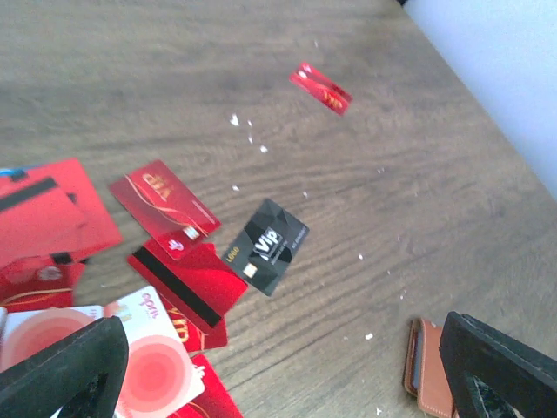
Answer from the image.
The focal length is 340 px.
Q1. need width of the red card seen at (153, 195)
A1. Approx. 0.053 m.

Q2. Let me know the length of the red card seen at (153, 195).
A2. Approx. 0.085 m.

Q3. Find the depth of the red card seen at (153, 195).
A3. Approx. 0.294 m.

Q4. Determine whether the black card seen at (259, 254) is narrower than 0.08 m. Write 1 for yes and 0 for no.
A4. 1

Q5. What's the depth of the card holder seen at (426, 383) in this frame?
A5. Approx. 0.294 m.

Q6. Guess how far the black card seen at (259, 254) is from the lens.
A6. Approx. 0.307 m.

